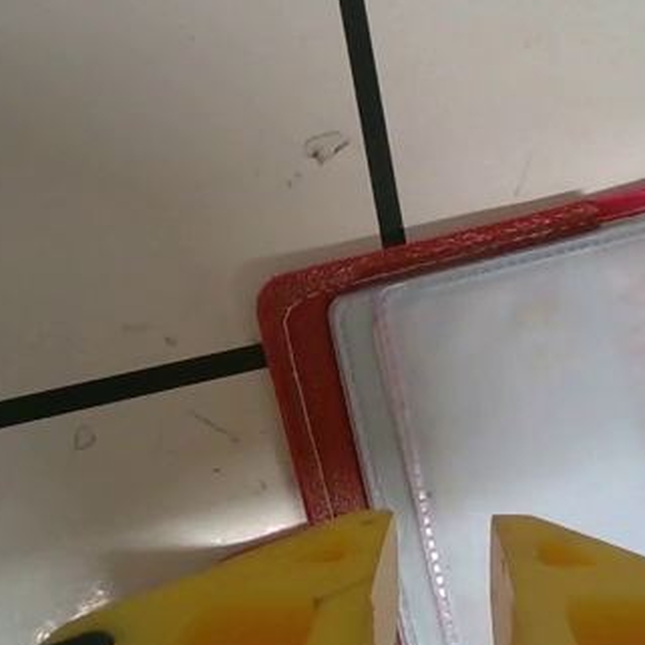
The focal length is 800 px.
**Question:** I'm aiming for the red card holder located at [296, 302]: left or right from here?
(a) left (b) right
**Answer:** a

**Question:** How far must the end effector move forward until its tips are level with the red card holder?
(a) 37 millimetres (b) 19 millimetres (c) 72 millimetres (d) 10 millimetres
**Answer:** a

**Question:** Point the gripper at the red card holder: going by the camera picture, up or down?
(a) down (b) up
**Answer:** b

